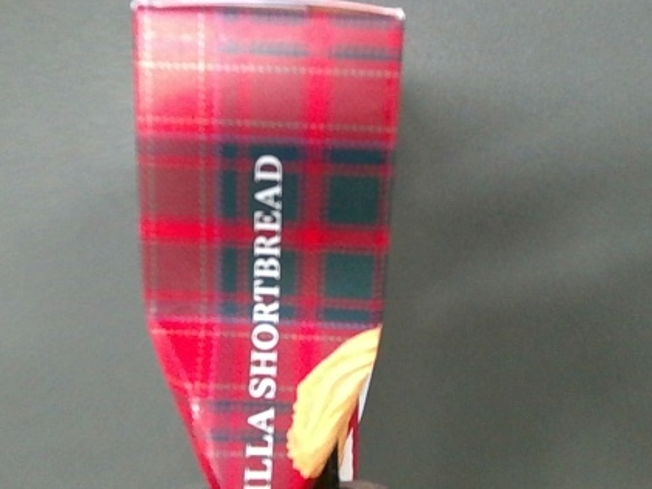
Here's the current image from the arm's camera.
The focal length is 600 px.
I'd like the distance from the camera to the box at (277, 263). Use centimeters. 9.1 cm
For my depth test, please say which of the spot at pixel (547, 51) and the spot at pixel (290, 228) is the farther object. The spot at pixel (547, 51)
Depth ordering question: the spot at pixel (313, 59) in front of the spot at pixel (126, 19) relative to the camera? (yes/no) Yes
